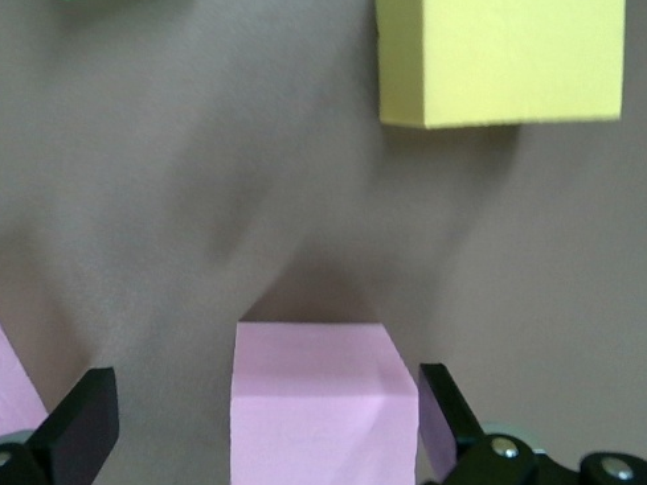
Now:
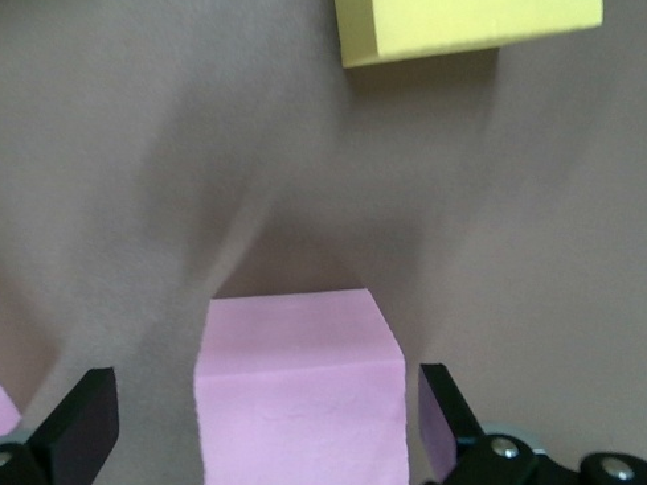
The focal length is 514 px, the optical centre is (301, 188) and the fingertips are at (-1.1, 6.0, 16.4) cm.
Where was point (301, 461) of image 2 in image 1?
[317, 481]
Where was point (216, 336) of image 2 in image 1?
[245, 359]
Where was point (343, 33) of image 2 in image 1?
[384, 93]
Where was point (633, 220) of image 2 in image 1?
[631, 283]
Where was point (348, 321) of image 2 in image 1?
[366, 355]
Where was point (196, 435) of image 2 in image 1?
[220, 448]
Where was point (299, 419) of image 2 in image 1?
[320, 442]
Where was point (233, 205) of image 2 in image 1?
[267, 237]
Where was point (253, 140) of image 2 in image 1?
[291, 179]
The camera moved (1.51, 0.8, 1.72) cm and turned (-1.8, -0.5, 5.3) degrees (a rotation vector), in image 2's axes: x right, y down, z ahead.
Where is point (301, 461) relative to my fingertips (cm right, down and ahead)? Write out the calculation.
Match in image 1: (317, 481)
Lens distortion: small
Corrected for the turn = (317, 481) rotated by (1.8, 0.5, -5.3) degrees = (347, 457)
Disparity in x = 347 - 301 = 46 px
Pixels from centre = 347 - 301 = 46 px
Depth = (focal length * move right - pixels from centre * move ahead) / disparity = (514 * 1.51 - 46 * 1.72) / 46 = (776.14 - 79.12) / 46 = 697.02 / 46 = 15.2 cm
Right of the camera = (x - centre x) * depth / focal length = (301 - 301) * 15.2 / 514 = 0.0 cm
Down from the camera = (y - centre y) * depth / focal length = (461 - 188) * 15.2 / 514 = 8.1 cm
Offset = (right, down, depth) - fingertips = (0.0, 8.1, 15.2) - (-1.1, 6.0, 16.4) = (1.1, 2.1, -1.2) cm
Between the fingers? no
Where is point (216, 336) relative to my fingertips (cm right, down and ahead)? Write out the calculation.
Match in image 1: (245, 359)
Lens distortion: small
Corrected for the turn = (245, 359) rotated by (1.8, 0.5, -5.3) degrees = (265, 345)
Disparity in x = 265 - 216 = 49 px
Pixels from centre = 265 - 301 = -36 px
Depth = (focal length * move right - pixels from centre * move ahead) / disparity = (514 * 1.51 - (-36) * 1.72) / 49 = (776.14 - (-61.92)) / 49 = 838.06 / 49 = 17.1 cm
Right of the camera = (x - centre x) * depth / focal length = (216 - 301) * 17.1 / 514 = -2.8 cm
Down from the camera = (y - centre y) * depth / focal length = (336 - 188) * 17.1 / 514 = 4.9 cm
Offset = (right, down, depth) - fingertips = (-2.8, 4.9, 17.1) - (-1.1, 6.0, 16.4) = (-1.7, -1.1, 0.7) cm
Between the fingers? maybe
